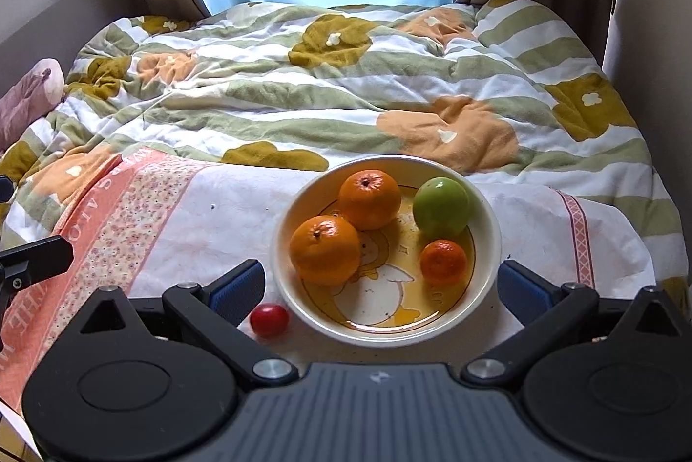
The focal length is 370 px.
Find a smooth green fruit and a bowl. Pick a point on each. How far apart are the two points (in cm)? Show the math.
Smooth green fruit: pixel (441, 201), depth ≈ 31.2 cm
Bowl: pixel (390, 256), depth ≈ 33.0 cm
Offset across the image ≈ 6.8 cm
Depth offset = 33.0 − 31.2 = 1.8 cm
Total distance = √(offset across the image² + depth offset²) = √(6.8² + 1.8²) = 7.0 cm
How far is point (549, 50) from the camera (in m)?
0.881
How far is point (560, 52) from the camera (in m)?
0.864
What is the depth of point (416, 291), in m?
0.303
